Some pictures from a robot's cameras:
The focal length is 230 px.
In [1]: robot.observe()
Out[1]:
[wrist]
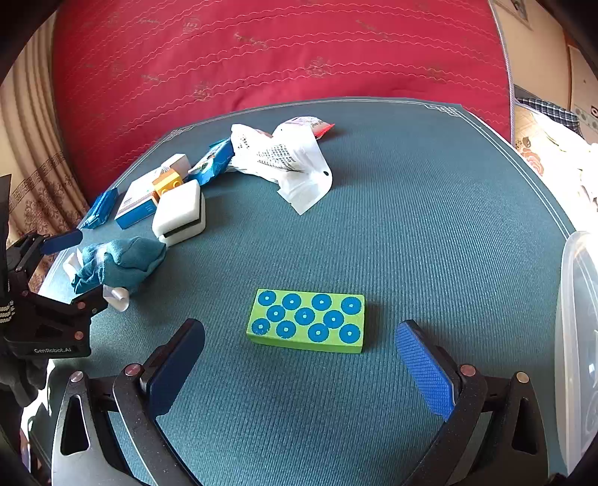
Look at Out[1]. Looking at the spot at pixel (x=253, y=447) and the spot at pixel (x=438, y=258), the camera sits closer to the spot at pixel (x=253, y=447).
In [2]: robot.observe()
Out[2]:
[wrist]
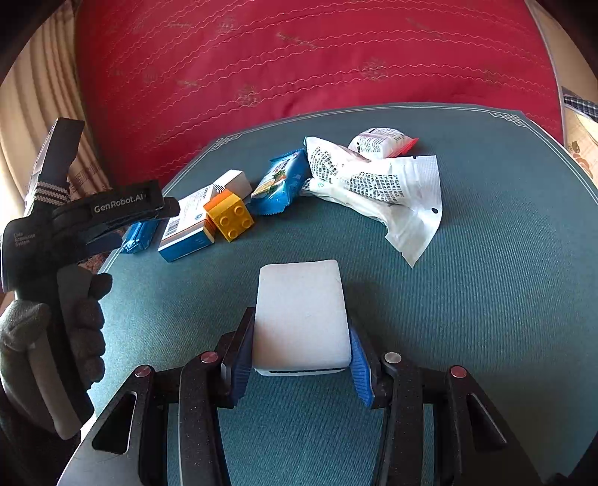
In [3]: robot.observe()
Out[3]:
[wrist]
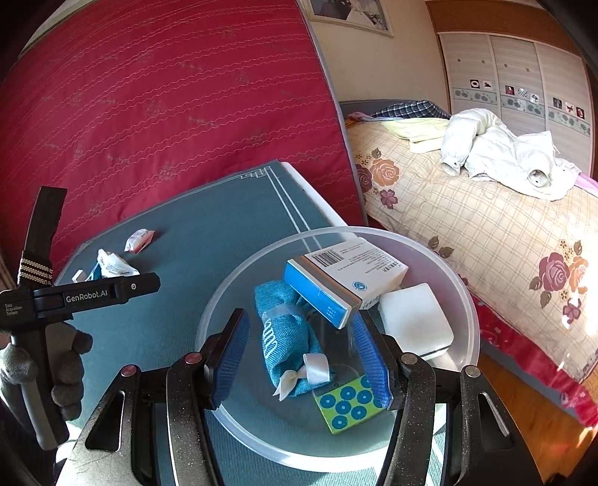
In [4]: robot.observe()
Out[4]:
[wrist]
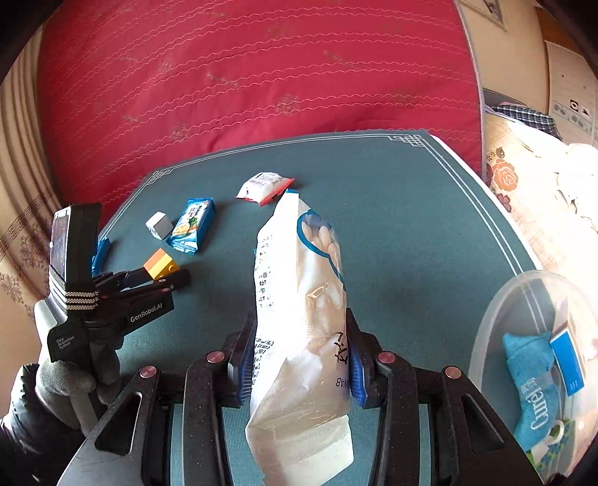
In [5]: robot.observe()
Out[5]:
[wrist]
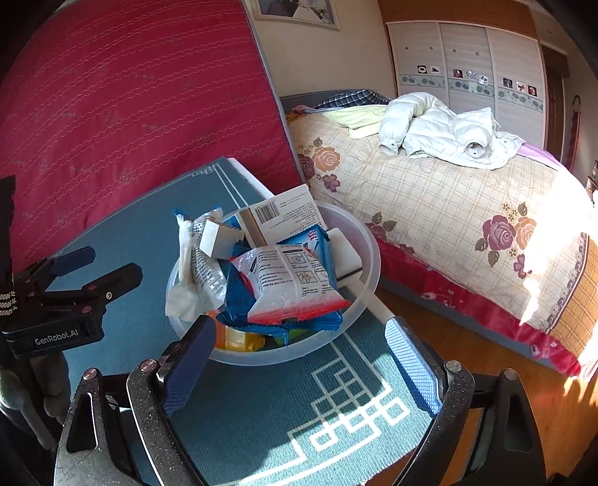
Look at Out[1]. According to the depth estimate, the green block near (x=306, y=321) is 11.6 cm from the camera.
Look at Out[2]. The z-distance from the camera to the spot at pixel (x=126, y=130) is 58.3 cm.
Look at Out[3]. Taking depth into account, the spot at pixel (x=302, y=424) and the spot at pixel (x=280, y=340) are 6.7 cm apart.
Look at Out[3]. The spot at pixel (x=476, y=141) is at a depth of 61.8 cm.
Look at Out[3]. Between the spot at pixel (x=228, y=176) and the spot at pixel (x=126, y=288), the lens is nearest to the spot at pixel (x=126, y=288).
